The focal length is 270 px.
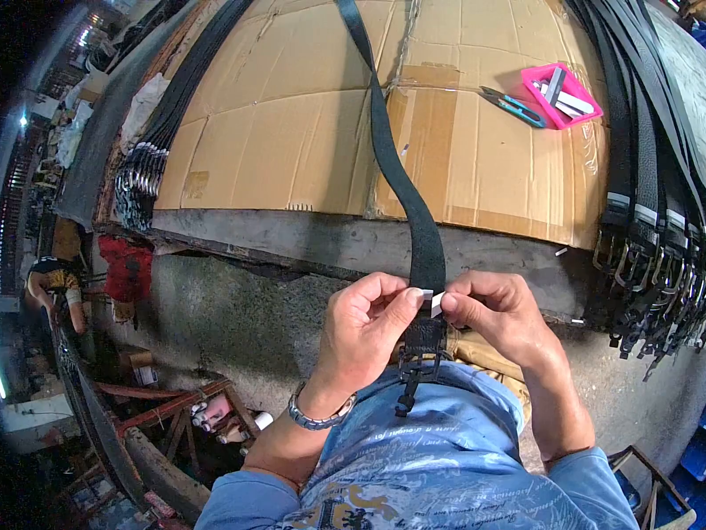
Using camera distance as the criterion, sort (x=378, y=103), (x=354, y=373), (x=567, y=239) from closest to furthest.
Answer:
1. (x=354, y=373)
2. (x=567, y=239)
3. (x=378, y=103)

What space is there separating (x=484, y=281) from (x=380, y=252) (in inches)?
5.92

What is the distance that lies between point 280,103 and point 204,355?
1.495m

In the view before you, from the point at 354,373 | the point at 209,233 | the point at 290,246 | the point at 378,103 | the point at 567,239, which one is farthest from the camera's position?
the point at 209,233

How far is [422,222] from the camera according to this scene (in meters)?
0.243

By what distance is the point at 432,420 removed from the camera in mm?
282

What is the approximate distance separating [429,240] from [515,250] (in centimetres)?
13.8

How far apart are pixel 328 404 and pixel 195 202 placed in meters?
0.434

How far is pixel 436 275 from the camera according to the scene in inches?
9.24

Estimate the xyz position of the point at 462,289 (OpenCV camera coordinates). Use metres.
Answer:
(0.096, 0.022, 0.227)

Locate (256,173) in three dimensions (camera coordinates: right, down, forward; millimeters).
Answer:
(-160, -146, 403)

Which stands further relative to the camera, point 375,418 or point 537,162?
point 375,418

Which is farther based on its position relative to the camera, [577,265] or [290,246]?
[290,246]

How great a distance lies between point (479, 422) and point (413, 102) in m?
0.439

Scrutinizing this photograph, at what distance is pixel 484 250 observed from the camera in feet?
0.995

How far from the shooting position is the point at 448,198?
302 millimetres

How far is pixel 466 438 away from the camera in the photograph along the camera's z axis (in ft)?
0.823

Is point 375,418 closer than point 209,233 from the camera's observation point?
Yes

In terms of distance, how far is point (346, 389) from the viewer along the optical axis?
0.716 feet

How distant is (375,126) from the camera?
30.6cm

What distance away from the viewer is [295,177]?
0.378 meters

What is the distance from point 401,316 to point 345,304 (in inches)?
1.90

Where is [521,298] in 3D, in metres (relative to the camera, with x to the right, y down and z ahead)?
(0.144, 0.029, 0.200)
